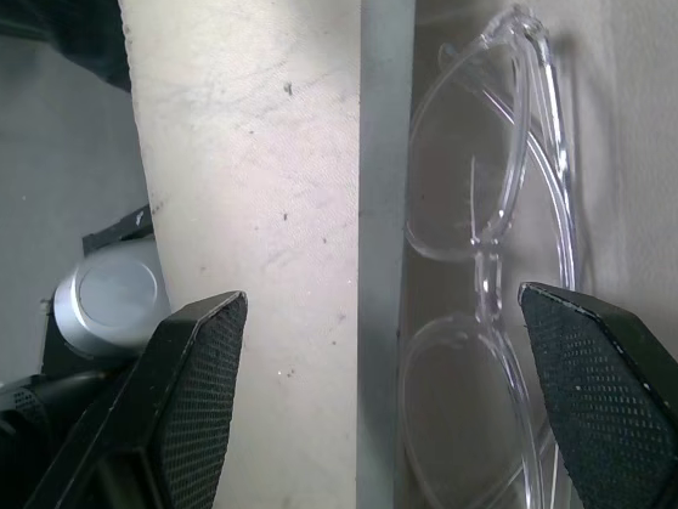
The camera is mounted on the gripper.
Tell me the distance from the viewpoint to point 582,145.
(a) 10.7cm (b) 22.9cm (c) 49.0cm (d) 104.8cm
=> a
How far does the camera sit from point 282,420?
(a) 8.2cm (b) 14.0cm
=> b
Please give distance of point 68,317 from point 662,151.
(a) 31.1cm (b) 14.6cm (c) 66.5cm (d) 142.0cm
=> a
